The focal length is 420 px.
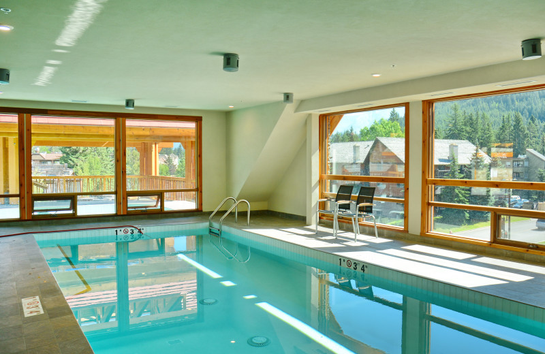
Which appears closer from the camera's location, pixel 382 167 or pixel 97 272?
pixel 97 272

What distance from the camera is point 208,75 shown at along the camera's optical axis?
19.6 ft

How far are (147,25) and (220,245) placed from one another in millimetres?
5120

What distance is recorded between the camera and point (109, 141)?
9859 mm

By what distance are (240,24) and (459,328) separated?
3.50 meters

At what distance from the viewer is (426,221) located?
22.6ft

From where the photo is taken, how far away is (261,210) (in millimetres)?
11000

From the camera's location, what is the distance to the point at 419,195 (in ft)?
22.7

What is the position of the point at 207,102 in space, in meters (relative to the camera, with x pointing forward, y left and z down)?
(8.98, 1.39, -1.59)

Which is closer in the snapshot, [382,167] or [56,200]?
[382,167]

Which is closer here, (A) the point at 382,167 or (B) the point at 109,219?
(A) the point at 382,167

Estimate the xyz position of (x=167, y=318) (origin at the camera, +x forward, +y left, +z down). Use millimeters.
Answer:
(4391, 1089, 1480)

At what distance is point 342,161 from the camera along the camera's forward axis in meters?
8.64

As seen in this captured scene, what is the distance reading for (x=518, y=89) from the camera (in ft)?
18.6

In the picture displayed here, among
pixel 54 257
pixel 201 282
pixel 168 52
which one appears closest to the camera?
pixel 168 52

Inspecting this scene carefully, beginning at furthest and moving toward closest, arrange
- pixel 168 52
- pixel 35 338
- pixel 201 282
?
pixel 201 282 → pixel 168 52 → pixel 35 338

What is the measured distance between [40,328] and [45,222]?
6439mm

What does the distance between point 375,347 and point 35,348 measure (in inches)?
106

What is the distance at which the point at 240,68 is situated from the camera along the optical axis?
17.9 ft

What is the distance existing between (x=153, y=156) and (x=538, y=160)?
801 cm

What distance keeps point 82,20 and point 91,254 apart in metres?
4.81

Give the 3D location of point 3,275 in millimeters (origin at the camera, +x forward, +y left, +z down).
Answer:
(5008, 3202, 1170)

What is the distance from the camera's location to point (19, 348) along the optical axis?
3074mm
